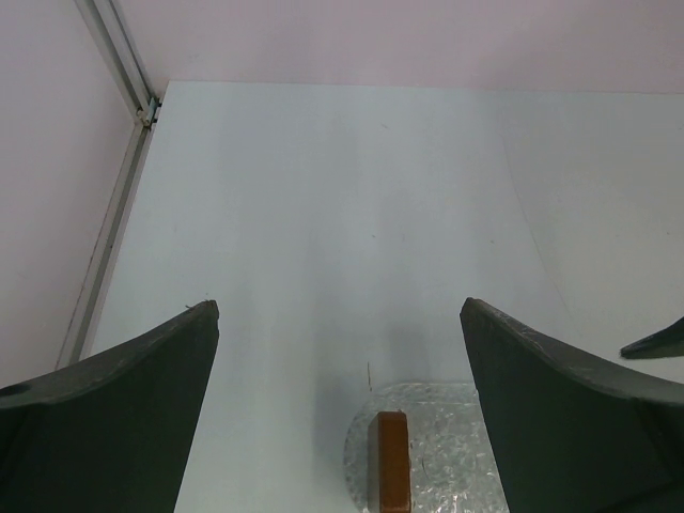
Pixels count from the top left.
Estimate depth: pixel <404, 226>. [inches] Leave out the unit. 17.4
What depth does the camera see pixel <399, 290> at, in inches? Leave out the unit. 15.8
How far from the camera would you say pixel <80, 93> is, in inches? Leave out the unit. 16.8
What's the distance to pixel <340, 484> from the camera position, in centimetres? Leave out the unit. 31.7
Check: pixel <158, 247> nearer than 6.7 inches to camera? No.
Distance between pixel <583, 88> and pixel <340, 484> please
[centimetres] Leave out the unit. 57.3
